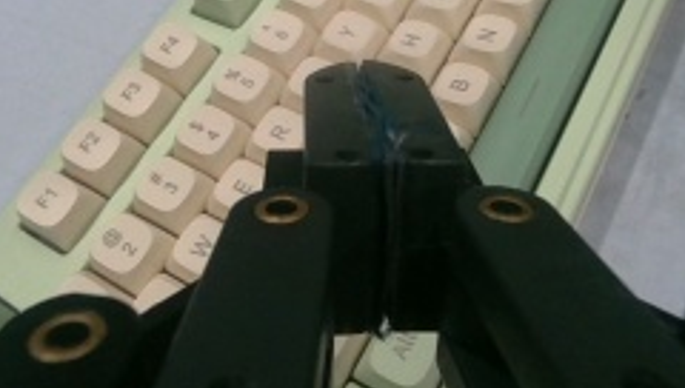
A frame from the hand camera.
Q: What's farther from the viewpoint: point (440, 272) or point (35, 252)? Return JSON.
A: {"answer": "point (35, 252)"}
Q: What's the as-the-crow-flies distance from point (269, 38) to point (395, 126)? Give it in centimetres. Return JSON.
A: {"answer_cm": 10.6}
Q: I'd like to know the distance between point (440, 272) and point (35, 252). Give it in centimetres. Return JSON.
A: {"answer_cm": 13.0}
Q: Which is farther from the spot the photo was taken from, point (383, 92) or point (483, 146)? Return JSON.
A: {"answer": "point (483, 146)"}
